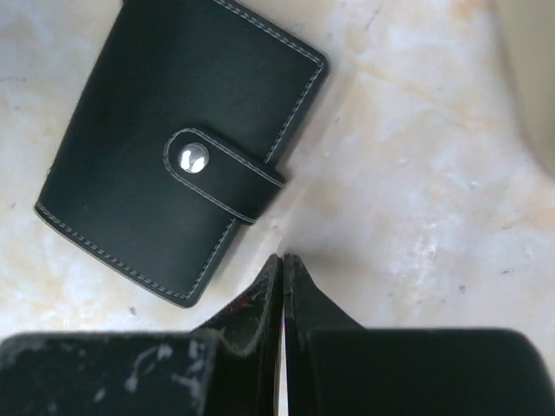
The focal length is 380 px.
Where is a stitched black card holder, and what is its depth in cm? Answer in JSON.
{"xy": [205, 81], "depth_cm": 12.8}
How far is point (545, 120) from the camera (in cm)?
11.5
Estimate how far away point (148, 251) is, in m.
0.143
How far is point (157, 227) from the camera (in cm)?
14.0
